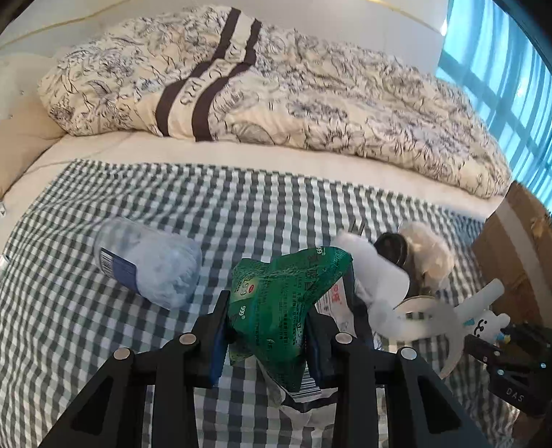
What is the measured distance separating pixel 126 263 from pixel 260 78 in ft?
1.73

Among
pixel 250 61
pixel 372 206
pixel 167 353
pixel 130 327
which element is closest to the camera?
pixel 167 353

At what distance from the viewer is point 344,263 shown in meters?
0.09

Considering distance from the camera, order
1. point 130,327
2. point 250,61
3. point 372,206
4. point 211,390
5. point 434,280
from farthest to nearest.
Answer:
point 250,61
point 372,206
point 434,280
point 130,327
point 211,390

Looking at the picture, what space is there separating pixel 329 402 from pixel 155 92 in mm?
547

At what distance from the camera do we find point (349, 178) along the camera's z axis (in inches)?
13.68

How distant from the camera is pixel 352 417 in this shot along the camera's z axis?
0.124 ft

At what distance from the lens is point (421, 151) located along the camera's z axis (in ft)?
1.22

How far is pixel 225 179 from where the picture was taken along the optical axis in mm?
300

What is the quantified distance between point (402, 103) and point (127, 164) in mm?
707

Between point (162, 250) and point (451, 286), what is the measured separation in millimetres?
334

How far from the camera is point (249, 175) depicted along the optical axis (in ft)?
1.02

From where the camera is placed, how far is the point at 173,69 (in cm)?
47.1

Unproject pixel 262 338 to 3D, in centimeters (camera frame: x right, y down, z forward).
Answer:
(-0.5, 4.4, 7.9)

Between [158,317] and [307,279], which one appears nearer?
[307,279]

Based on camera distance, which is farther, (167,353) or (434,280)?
(434,280)

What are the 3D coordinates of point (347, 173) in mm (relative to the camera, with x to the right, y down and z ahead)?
(121, -86, 358)

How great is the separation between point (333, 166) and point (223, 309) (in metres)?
0.33

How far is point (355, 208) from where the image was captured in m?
0.29

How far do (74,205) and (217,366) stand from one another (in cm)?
31.9

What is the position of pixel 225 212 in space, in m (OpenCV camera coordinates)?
(-0.059, -0.014, 0.258)

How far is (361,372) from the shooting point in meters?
0.06

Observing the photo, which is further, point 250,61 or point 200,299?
point 250,61
